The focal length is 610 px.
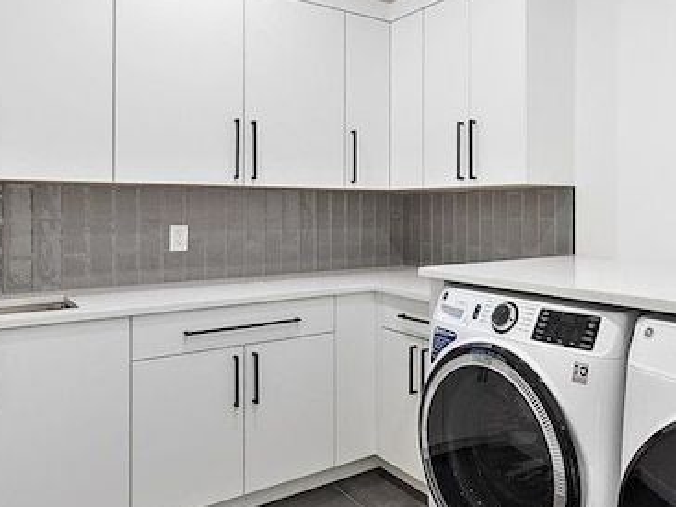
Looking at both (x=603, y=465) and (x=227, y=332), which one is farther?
(x=227, y=332)

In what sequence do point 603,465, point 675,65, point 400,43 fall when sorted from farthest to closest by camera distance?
point 400,43, point 675,65, point 603,465

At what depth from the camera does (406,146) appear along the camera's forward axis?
303 centimetres

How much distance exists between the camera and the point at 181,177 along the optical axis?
2.62 metres

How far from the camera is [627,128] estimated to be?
228 centimetres

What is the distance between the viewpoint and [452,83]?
2.70 m

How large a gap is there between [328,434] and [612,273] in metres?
1.45

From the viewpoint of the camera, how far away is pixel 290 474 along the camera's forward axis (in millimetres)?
2646

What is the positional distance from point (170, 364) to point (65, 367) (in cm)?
34

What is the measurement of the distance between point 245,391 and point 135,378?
1.38 feet

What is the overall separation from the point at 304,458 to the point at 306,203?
1.28 m

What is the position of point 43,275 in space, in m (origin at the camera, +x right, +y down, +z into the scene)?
(-1.18, 0.08, 2.68)

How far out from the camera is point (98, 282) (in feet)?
9.19

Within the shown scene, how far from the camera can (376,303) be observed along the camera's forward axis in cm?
280

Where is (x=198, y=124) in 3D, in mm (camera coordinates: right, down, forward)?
(-580, -551, 2640)

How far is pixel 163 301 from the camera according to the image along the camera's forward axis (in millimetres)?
2384

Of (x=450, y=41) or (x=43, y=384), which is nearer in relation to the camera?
(x=43, y=384)

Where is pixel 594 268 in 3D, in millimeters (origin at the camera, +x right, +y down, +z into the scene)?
(867, 50, 1994)

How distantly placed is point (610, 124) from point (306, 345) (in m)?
1.56

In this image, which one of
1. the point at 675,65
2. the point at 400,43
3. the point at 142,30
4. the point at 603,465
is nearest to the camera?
the point at 603,465

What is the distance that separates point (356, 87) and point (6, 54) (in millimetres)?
1474

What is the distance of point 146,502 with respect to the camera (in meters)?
2.36

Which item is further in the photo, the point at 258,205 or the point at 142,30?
the point at 258,205
